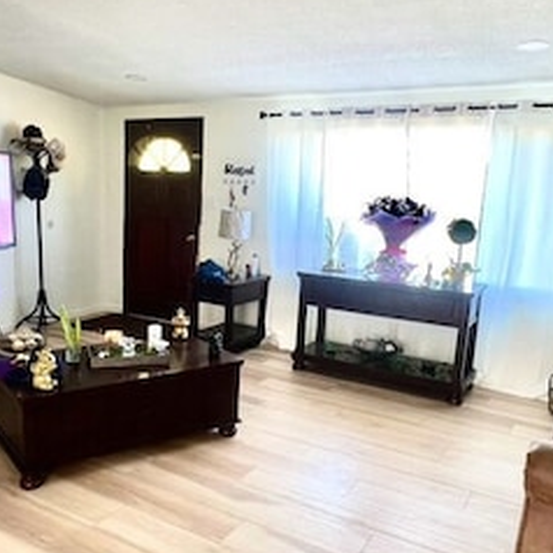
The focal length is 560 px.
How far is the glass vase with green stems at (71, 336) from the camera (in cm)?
296.9
